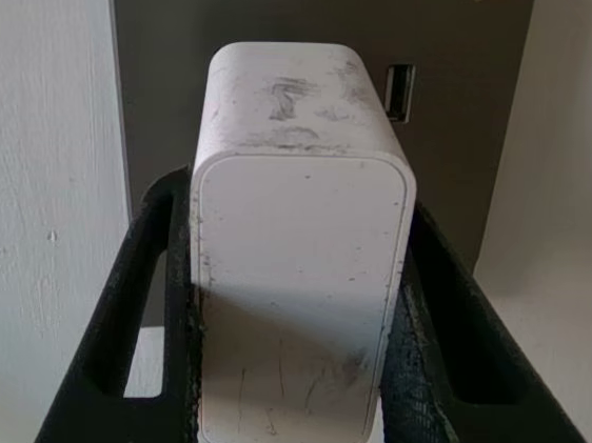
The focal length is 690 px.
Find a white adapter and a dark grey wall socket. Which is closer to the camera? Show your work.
White adapter: pixel (301, 174), depth ≈ 8.8 cm
Dark grey wall socket: pixel (428, 13), depth ≈ 13.9 cm
Comparison: 8.8 < 13.9
Closer: white adapter
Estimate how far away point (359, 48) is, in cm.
14.2
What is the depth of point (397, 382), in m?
0.10
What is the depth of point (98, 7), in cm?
14.3
